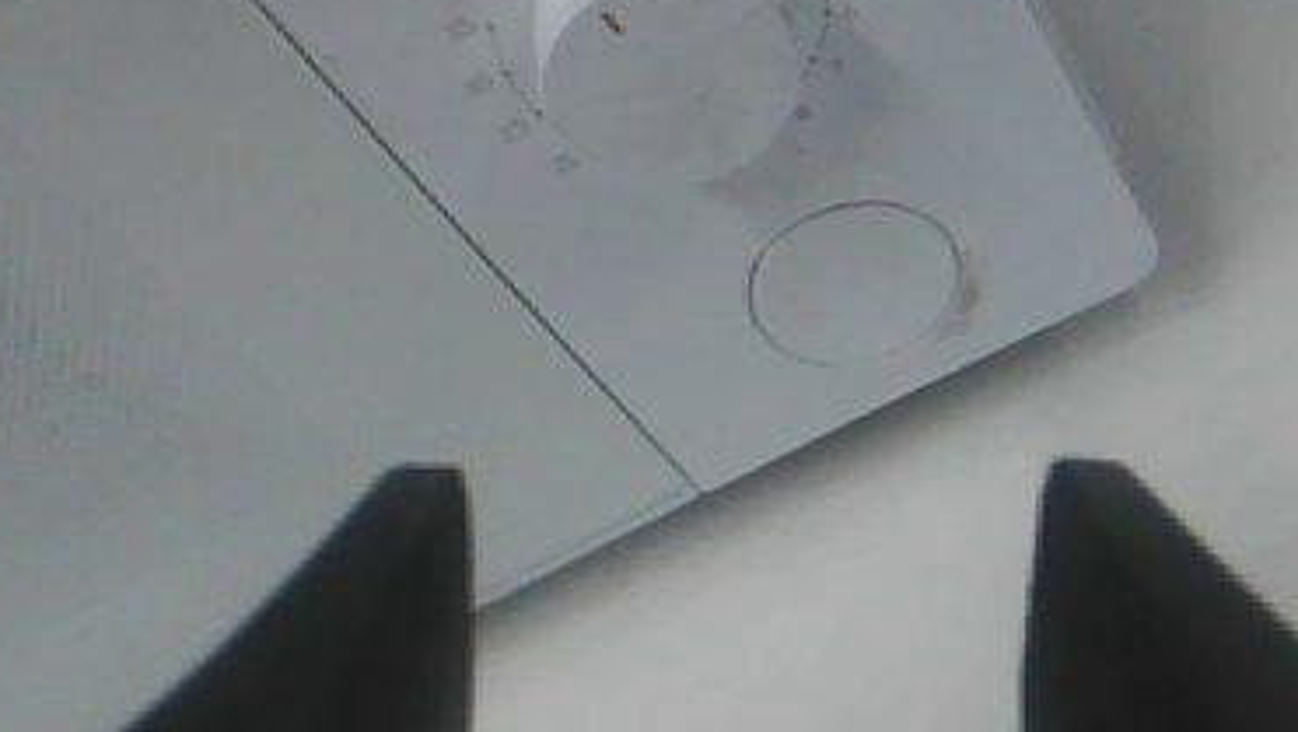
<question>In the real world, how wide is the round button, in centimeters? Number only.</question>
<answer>3.5</answer>
